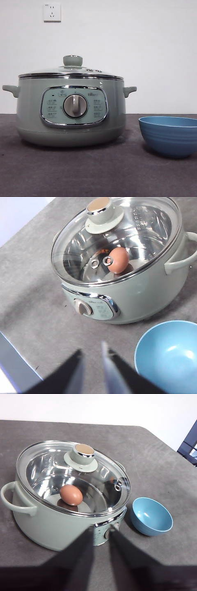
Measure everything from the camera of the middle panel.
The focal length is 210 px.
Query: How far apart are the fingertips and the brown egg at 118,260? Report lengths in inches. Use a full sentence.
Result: Right now, the brown egg at 118,260 is 12.1 in from the gripper tips.
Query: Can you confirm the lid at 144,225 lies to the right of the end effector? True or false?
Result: true
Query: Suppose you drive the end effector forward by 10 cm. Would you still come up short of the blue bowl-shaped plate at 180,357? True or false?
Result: true
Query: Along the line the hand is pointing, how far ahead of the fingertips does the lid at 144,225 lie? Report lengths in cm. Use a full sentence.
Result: The forward distance from the fingertips along the gripper's axis to the lid at 144,225 is 35.4 cm.
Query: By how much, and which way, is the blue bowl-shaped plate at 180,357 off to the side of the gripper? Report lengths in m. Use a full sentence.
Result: Relative to the jaws, the side-to-side position of the blue bowl-shaped plate at 180,357 is 0.136 m to the right.
